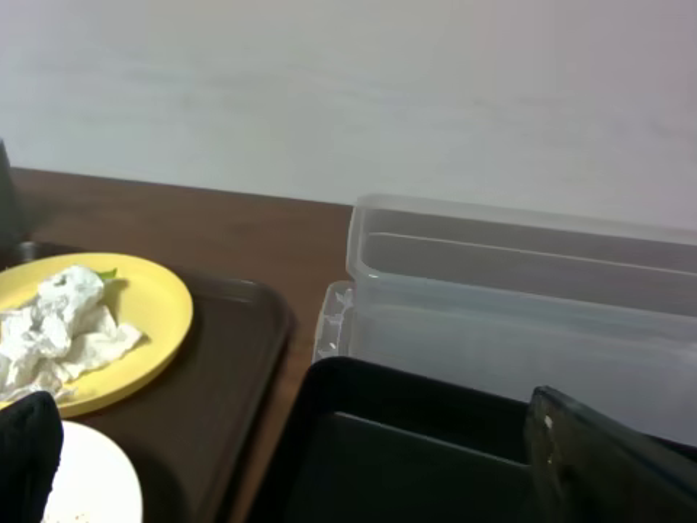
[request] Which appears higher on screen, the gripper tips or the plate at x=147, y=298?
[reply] the plate at x=147, y=298
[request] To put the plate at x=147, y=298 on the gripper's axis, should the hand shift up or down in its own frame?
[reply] down
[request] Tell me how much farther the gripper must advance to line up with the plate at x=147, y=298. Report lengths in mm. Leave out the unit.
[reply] 273
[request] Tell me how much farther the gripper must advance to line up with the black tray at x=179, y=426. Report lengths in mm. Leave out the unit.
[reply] 152
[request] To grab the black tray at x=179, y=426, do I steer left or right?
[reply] left
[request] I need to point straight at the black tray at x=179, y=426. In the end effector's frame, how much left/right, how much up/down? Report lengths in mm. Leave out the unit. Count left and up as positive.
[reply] [+66, -146]
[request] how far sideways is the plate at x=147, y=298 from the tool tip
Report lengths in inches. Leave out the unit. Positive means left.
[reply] +4.5
